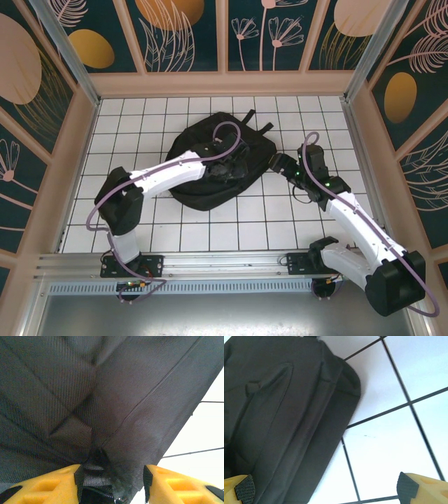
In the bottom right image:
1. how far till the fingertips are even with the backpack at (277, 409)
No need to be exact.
0.12 m.
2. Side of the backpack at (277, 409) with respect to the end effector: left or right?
Left.
